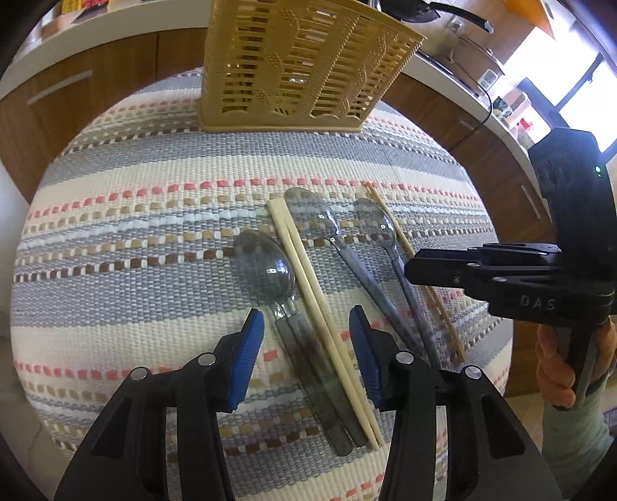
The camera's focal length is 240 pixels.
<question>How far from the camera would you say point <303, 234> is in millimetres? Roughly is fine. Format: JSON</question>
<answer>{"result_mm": 171}</answer>
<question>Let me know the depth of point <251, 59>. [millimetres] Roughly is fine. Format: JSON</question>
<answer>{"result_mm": 127}</answer>
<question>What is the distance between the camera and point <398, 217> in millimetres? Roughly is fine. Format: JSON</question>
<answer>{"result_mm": 215}</answer>
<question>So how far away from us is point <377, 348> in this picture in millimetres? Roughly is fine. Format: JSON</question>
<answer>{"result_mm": 86}</answer>
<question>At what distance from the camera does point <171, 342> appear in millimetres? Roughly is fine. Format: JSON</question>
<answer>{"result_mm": 114}</answer>
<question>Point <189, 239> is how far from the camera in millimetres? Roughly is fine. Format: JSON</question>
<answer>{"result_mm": 141}</answer>
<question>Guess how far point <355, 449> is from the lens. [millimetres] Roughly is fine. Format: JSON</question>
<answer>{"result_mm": 120}</answer>
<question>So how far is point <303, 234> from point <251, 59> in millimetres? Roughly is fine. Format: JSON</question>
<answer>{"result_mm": 142}</answer>
